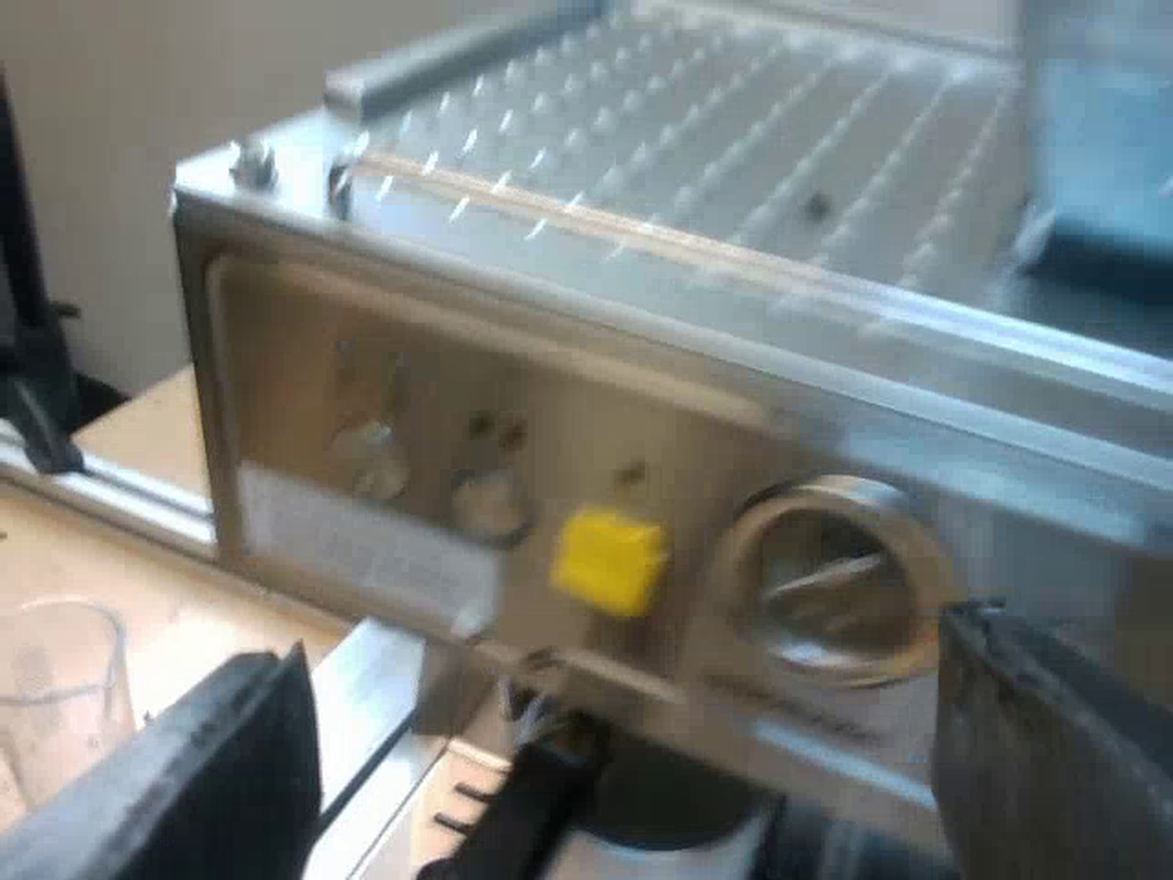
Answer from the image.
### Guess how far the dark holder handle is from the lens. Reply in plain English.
The depth is 0.291 metres.

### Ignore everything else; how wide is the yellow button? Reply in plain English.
Roughly 0.024 metres.

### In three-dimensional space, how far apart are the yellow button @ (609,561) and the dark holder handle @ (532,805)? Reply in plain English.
Approximately 0.090 metres.

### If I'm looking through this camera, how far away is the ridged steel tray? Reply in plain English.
Estimated at 0.306 metres.

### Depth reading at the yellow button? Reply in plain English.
Roughly 0.235 metres from the viewpoint.

